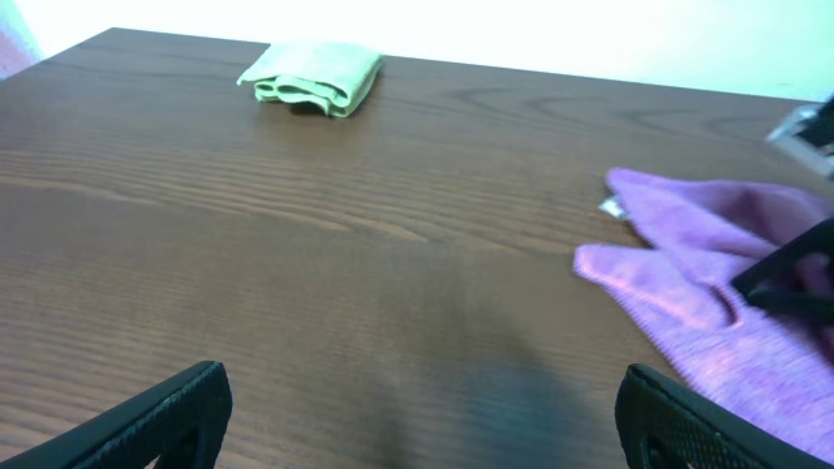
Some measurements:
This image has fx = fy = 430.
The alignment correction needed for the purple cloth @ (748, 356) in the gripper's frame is 0.197 m to the right and 0.103 m down.
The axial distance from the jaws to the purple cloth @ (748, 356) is 0.123 m.
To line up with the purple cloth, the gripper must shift right.
